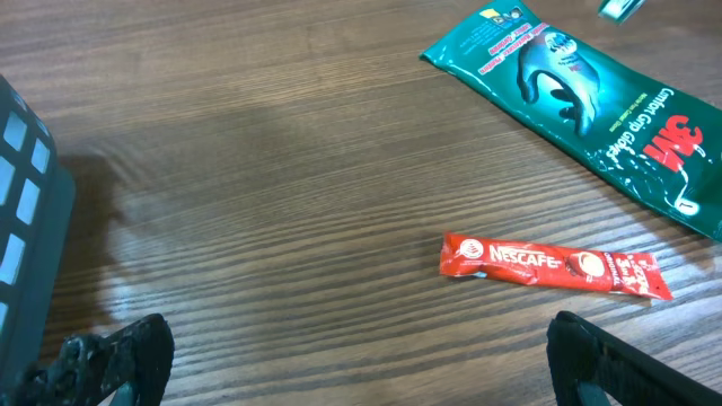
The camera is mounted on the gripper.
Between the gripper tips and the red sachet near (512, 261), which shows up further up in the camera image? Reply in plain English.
The red sachet near (512, 261) is further up in the camera image.
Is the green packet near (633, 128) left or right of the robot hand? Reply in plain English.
Aligning the TCP with the green packet near (633, 128) requires a shift to the right.
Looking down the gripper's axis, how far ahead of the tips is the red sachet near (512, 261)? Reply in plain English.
The forward distance from the fingertips along the gripper's pointing direction to the red sachet is 13.4cm.
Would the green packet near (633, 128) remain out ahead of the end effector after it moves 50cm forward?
No
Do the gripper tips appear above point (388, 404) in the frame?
Yes.
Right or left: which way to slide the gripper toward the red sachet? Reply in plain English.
The red sachet lies to the gripper's right.
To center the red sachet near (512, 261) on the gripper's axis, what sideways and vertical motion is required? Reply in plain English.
To line the gripper up with the red sachet near (512, 261) in its own frame, it should move 10.1cm to the right and 7.0cm down.
